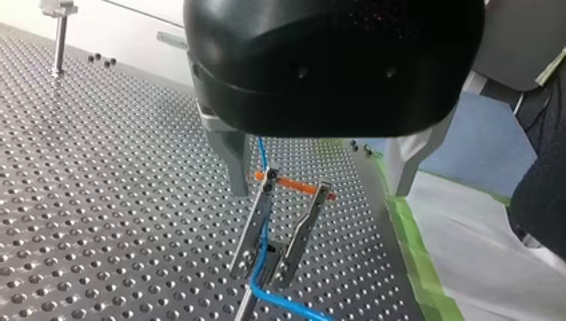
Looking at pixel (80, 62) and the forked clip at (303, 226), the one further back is pixel (80, 62).
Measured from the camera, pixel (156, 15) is ninety-eight centimetres away.
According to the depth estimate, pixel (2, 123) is forty-six centimetres from the camera.
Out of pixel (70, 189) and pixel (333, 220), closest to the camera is pixel (70, 189).
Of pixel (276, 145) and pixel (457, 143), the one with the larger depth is pixel (457, 143).
